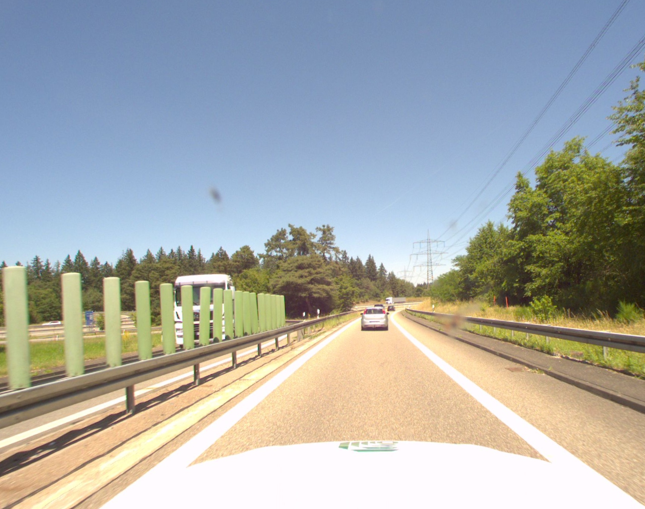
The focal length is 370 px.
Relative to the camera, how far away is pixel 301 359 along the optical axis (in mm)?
10676

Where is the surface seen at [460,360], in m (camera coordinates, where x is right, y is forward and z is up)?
(3.66, 9.09, -2.77)

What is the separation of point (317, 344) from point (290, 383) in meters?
7.33

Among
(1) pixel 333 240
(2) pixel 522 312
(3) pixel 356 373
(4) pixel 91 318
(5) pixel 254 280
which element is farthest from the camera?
(4) pixel 91 318

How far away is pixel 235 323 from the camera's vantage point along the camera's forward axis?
32.1ft

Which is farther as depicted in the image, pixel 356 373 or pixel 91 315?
pixel 91 315

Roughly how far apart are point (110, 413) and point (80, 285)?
6.78ft

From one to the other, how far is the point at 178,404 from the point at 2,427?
2507 mm

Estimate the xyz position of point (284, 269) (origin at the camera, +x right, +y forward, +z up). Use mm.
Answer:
(-5224, 53297, -2297)

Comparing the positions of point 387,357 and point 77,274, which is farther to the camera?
point 387,357

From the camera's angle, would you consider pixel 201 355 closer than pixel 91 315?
Yes

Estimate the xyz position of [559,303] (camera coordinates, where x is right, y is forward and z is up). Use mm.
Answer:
(14949, 21412, -3003)

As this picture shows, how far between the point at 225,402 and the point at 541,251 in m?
25.8

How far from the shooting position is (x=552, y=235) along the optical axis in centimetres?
2442

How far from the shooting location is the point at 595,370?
20.9ft

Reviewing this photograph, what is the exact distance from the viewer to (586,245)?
18.4m

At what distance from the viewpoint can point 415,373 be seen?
7652mm

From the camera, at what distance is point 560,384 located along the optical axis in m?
6.03

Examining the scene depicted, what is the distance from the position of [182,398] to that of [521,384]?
19.6 feet

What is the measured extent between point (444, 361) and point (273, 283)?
1642 inches

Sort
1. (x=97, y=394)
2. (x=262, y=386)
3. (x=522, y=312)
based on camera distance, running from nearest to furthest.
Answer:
(x=97, y=394), (x=262, y=386), (x=522, y=312)

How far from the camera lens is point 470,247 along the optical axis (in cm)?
4641

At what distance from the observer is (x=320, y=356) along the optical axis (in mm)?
10746
